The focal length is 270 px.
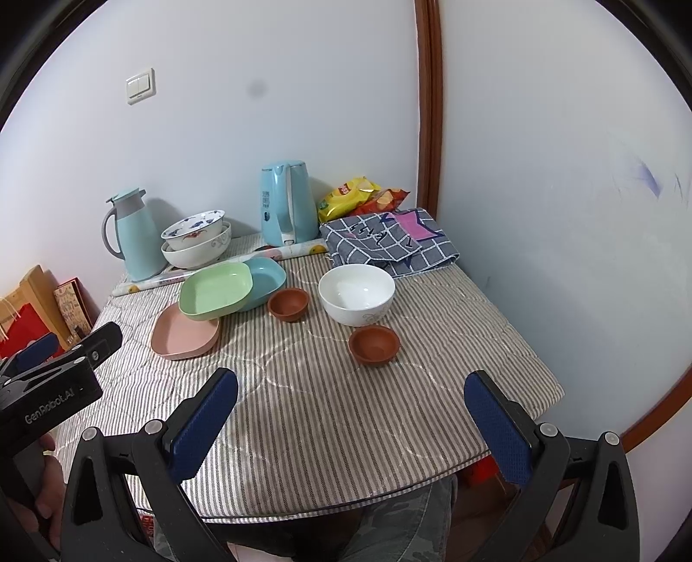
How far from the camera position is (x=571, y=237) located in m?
0.36

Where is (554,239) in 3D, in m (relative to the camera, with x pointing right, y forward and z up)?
(0.394, 0.398, 0.108)

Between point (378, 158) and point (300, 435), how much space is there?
734mm

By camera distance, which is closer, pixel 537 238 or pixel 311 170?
pixel 537 238

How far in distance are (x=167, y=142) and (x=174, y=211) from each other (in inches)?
8.21

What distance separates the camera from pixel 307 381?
1.163 ft

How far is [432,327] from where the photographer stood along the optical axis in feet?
1.42

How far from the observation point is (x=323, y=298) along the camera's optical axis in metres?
0.40

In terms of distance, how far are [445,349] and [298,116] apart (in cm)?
66.1

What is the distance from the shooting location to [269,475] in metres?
0.25

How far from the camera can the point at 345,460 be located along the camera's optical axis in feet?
0.88

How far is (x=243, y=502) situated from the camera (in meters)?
0.22

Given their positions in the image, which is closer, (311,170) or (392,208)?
(392,208)

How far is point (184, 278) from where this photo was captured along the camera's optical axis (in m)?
0.55

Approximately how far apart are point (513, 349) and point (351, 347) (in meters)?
0.27

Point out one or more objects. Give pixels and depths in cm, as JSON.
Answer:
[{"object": "white bowl", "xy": [357, 294], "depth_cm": 46.9}, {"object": "pink plate", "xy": [184, 335], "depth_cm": 41.7}, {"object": "green plate", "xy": [216, 289], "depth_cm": 46.5}, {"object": "blue plate", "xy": [266, 276], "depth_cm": 54.4}]

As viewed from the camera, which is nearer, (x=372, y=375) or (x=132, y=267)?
(x=372, y=375)

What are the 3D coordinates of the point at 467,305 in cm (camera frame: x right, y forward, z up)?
(22.0, 47.2, -2.0)
